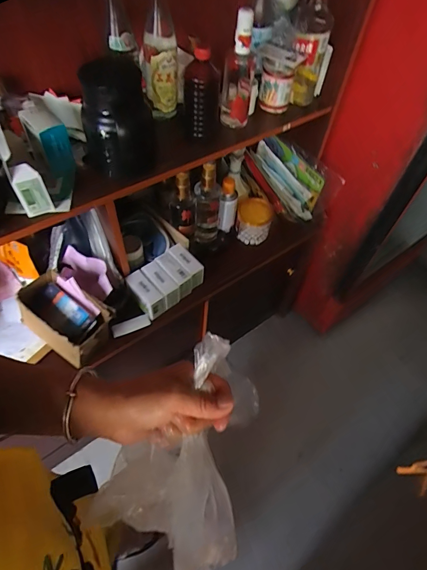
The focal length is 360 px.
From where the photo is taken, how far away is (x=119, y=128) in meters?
0.566

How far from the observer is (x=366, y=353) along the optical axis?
71.83 inches

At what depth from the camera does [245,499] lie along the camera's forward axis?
1.236 m

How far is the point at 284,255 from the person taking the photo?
1.068 metres

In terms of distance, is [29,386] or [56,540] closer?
[56,540]

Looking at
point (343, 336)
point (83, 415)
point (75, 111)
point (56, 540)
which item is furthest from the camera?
point (343, 336)

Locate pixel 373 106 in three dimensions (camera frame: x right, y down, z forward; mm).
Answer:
(393, -437, 845)

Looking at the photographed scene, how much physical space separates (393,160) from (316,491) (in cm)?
103.5

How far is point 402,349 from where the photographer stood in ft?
5.914

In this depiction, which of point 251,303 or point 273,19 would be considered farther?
point 251,303

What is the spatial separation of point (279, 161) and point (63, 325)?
74.8 centimetres

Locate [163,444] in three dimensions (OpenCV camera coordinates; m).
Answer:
(-0.046, 0.147, 0.345)

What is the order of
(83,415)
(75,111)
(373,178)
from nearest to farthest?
1. (83,415)
2. (75,111)
3. (373,178)

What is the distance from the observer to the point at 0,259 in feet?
2.610

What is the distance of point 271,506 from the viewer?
1.199 metres

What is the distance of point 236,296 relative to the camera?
3.740ft

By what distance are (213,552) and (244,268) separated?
0.629 meters

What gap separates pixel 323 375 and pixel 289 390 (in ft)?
0.884

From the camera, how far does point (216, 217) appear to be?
39.27 inches

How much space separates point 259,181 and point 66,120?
1.788 ft

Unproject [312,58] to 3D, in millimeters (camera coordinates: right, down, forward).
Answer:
(230, -529, 804)

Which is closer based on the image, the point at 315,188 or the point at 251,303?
the point at 315,188

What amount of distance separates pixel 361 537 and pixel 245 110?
3.476 feet
